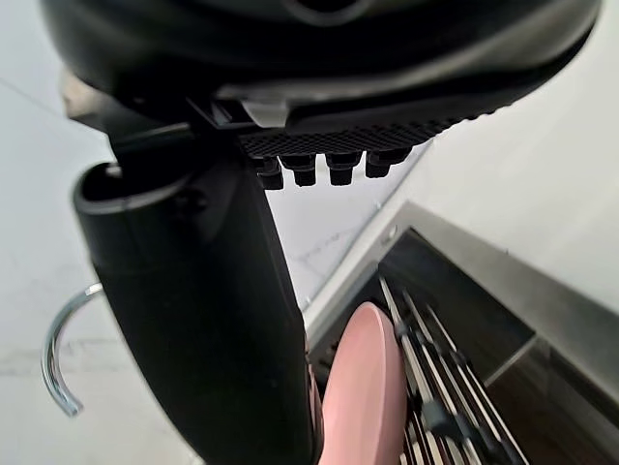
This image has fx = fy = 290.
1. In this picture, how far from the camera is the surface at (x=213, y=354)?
5.5 centimeters
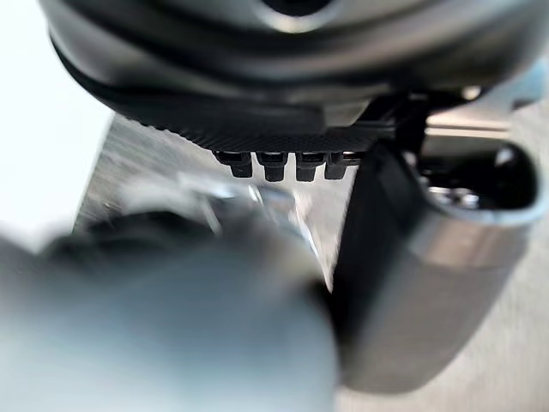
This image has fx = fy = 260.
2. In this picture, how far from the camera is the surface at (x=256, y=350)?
6.6 centimeters
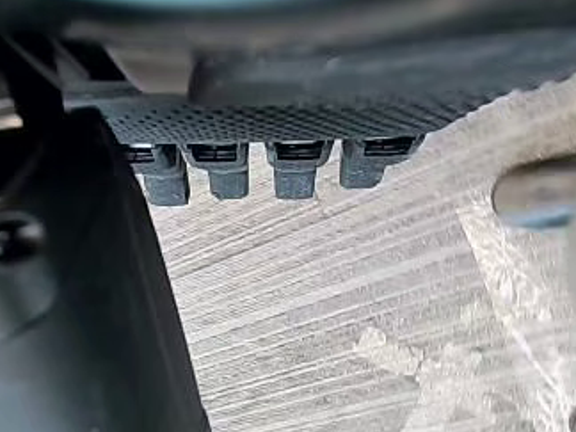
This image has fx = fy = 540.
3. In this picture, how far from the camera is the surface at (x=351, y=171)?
13.4 centimeters
